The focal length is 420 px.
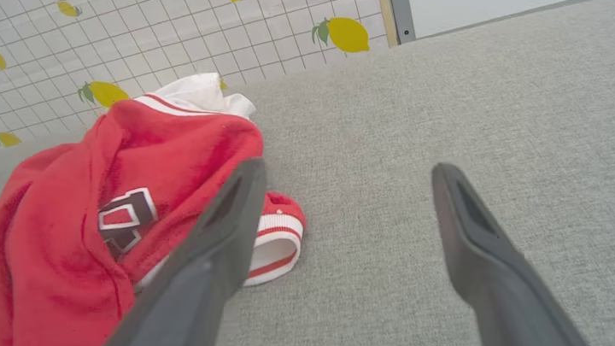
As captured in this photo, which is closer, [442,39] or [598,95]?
[598,95]

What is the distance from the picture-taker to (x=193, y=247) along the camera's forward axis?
0.084 m

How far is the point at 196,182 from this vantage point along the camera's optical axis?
21.6 cm

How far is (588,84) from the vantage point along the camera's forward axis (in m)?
0.264

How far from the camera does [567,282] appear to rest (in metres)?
0.171

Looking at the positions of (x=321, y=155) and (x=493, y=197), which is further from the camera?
(x=321, y=155)

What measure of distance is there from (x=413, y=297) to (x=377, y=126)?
136 mm

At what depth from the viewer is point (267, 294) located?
0.212 m

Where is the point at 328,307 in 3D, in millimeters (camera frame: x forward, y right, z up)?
(197, 10, -61)

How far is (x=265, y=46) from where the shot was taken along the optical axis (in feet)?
3.020

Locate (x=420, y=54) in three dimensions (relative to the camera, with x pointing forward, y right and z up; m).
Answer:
(0.377, 0.106, 0.110)

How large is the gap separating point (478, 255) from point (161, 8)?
0.944 meters

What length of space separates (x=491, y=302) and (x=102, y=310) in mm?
166

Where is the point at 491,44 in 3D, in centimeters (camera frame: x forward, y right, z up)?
(34.8, 16.1, 11.1)

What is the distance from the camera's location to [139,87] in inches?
38.70

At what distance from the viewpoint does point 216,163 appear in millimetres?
223

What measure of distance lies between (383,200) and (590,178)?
4.16 inches

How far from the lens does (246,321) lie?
0.673 feet

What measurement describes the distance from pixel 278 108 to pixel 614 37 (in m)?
0.275

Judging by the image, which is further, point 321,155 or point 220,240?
point 321,155

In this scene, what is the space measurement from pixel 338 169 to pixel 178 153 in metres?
0.098

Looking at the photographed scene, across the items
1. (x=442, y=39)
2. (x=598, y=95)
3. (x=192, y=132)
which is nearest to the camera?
(x=192, y=132)

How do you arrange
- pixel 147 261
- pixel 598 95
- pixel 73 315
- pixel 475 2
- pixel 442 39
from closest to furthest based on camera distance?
1. pixel 73 315
2. pixel 147 261
3. pixel 598 95
4. pixel 442 39
5. pixel 475 2
